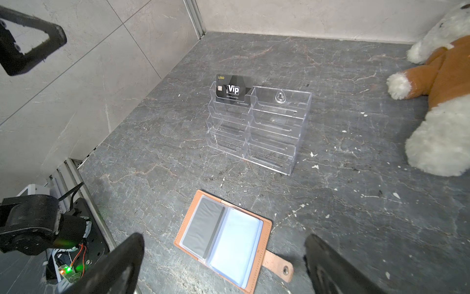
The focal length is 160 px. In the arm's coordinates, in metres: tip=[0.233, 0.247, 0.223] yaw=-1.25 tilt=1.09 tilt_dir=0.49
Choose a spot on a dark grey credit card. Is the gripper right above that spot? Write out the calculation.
Dark grey credit card: pixel (202, 229)
Where the gripper would land: (263, 256)
Offset right in the image ≈ -0.106 m
Offset up in the image ≈ 0.043 m
Image right, in the arm's axes = (cos(yaw), sin(yaw)) = (cos(-1.25), sin(-1.25)) = (0.315, -0.949)
Image up, in the arm's axes = (-sin(yaw), cos(yaw)) = (0.949, 0.315)
Move = offset right × image right + offset up × image up = -0.106 × (0.315, -0.949) + 0.043 × (0.949, 0.315) = (0.007, 0.114) m
Goal = tip + move = (0.233, 0.247) + (0.007, 0.114) = (0.240, 0.361) m
Length of the move = √(0.007² + 0.114²) = 0.114 m
Lined up (within 0.02 m)? 0.114 ≥ 0.02, so no
